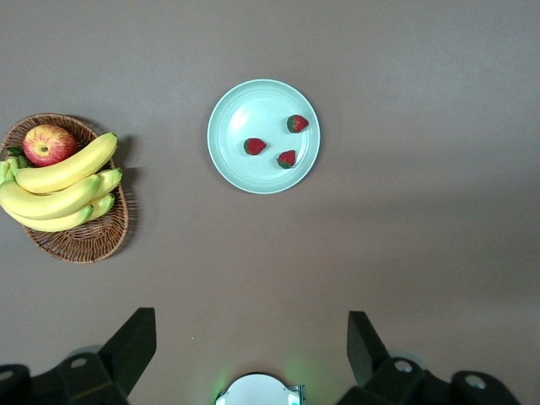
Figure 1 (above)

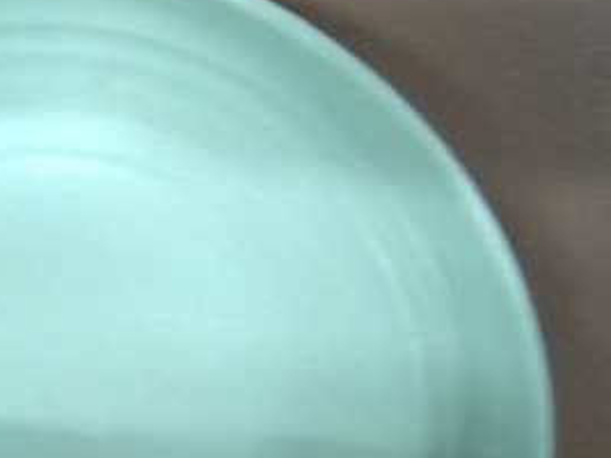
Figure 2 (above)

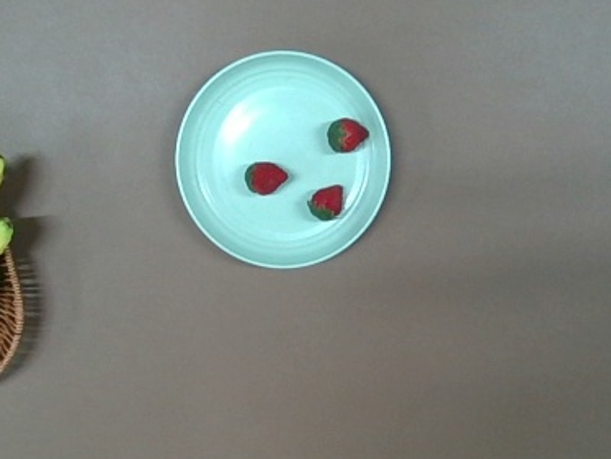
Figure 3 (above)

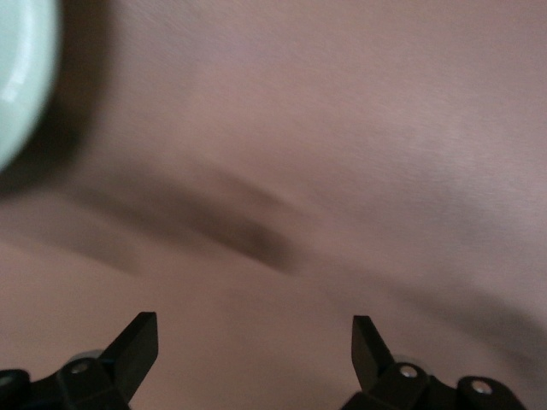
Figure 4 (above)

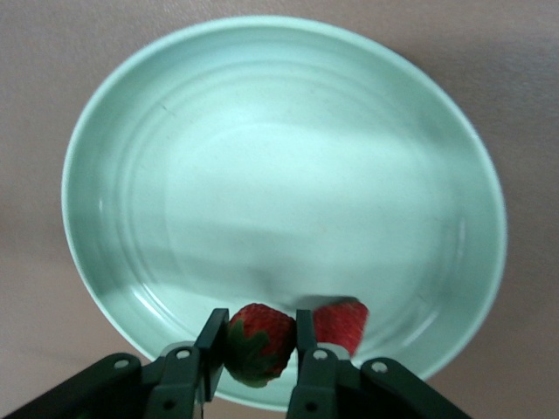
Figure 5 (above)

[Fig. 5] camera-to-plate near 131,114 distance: 5.8in
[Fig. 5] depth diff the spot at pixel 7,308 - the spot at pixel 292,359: 1.7in
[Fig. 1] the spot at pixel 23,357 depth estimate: 28.1in
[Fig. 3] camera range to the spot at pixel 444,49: 23.7in
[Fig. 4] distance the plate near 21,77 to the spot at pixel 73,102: 0.8in
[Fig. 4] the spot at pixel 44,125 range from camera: 6.3in
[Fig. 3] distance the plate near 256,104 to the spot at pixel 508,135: 9.5in
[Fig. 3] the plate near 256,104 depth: 23.7in
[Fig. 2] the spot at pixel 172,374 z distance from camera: 7.4in
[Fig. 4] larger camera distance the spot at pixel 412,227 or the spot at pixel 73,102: the spot at pixel 412,227
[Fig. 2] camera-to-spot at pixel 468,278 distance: 6.6in
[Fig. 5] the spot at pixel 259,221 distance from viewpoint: 6.7in
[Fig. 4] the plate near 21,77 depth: 5.5in
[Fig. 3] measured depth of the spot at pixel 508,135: 24.3in
